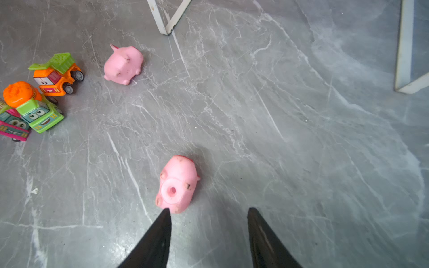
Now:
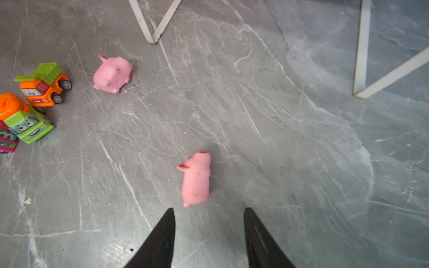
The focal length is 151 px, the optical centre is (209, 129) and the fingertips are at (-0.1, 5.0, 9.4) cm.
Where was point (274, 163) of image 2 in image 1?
[296, 166]
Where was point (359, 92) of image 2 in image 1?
[403, 86]
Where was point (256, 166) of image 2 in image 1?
[275, 168]
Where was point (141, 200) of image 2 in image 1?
[146, 198]
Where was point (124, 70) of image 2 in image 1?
[135, 61]
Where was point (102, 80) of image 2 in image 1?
[112, 70]
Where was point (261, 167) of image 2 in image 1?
[281, 170]
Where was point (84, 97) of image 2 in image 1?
[94, 89]
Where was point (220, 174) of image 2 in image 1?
[233, 175]
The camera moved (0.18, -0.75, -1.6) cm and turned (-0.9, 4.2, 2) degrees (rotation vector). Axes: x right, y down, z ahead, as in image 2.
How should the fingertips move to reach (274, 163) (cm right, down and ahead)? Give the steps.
Same point in image 1: (296, 166)
Lens distortion: small
With the camera's turn undone = (296, 166) rotated by (0.9, -4.2, -2) degrees = (283, 159)
Parallax in x = 283 - 274 = 9 px, too small to triangulate
Depth by eye ~ 16.4 cm
Right of the camera ~ 7.1 cm
Down from the camera ~ 3.5 cm
From the fingertips = (right, down, depth) - fingertips = (7.1, 3.5, 16.4) - (-0.1, 5.0, 9.4) = (7.2, -1.5, 7.0) cm
Between the fingers? no
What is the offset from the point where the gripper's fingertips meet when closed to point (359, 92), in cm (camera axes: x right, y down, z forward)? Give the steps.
Same point in image 1: (403, 86)
Lens distortion: small
With the camera's turn undone = (403, 86) rotated by (0.9, -4.2, -2) degrees = (375, 81)
Parallax in x = 375 - 359 = 16 px
Pixels from centre = 375 - 209 = 166 px
Depth = (focal length * move right - pixels from centre * move ahead) / parallax = (151 * 0.18 - 166 * (-1.6)) / 16 = (27.18 - (-265.6)) / 16 = 292.78 / 16 = 18.3 cm
Right of the camera ~ 18.3 cm
Down from the camera ~ -4.2 cm
From the fingertips = (right, down, depth) - fingertips = (18.3, -4.2, 18.3) - (-0.1, 5.0, 9.4) = (18.4, -9.2, 8.9) cm
Between the fingers? no
